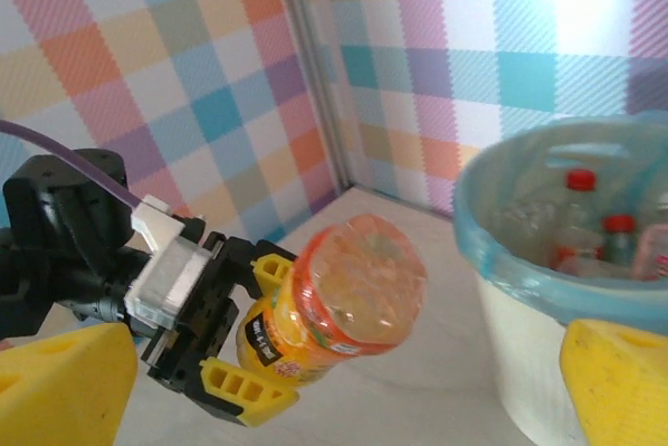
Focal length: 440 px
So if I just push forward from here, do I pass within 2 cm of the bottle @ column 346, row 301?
No

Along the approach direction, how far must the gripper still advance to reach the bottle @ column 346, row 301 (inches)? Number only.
3.1

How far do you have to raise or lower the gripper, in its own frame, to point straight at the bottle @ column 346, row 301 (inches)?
down: 2.3

